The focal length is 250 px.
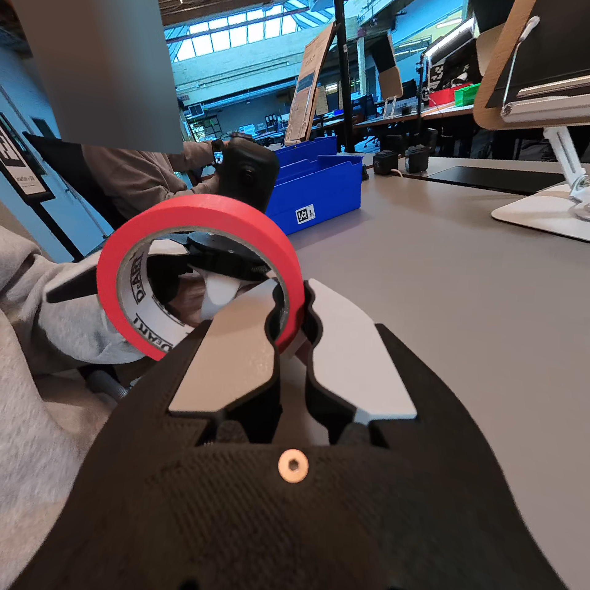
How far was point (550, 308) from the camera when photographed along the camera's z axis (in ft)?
0.738

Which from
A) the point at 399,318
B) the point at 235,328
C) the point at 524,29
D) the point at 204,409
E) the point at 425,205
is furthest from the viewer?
the point at 425,205

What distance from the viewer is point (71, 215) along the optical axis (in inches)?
151.55

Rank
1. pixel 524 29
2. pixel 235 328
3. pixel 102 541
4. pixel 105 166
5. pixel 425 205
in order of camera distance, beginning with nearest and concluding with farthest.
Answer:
pixel 102 541 → pixel 235 328 → pixel 524 29 → pixel 425 205 → pixel 105 166

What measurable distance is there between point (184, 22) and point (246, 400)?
6.834 meters

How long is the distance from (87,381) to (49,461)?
203 mm

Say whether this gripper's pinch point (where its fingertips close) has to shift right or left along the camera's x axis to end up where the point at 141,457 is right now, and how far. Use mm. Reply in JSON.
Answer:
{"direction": "left", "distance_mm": 34}

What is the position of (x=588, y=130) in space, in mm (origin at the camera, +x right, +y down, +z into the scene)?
(1648, -924, 1393)

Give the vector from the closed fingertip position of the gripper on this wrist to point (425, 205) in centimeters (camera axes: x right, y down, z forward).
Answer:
(25.3, -16.7, 33.6)

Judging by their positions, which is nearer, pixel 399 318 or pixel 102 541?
pixel 102 541

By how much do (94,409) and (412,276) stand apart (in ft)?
1.335

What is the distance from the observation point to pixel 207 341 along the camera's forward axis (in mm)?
86

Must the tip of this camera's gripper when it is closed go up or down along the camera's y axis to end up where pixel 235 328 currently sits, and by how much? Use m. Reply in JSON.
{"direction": "down", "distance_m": 0.020}

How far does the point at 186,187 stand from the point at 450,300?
3.898 feet

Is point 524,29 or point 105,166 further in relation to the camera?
point 105,166

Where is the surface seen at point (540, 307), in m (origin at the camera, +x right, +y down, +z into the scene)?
(0.227, 0.012, 0.229)

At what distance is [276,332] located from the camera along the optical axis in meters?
0.110

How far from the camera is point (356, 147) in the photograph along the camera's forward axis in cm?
489.4

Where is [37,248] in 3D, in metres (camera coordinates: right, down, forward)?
(-0.322, -0.058, 0.309)

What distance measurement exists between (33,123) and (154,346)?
6.262 metres

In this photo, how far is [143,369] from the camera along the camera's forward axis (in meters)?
0.326

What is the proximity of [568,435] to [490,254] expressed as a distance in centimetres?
22.5

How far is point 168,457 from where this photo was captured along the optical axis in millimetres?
55

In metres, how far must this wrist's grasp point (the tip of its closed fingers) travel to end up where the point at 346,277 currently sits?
0.213

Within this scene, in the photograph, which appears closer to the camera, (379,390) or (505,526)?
(505,526)

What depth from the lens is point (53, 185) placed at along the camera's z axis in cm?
380.1

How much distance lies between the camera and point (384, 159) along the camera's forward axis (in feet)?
2.311
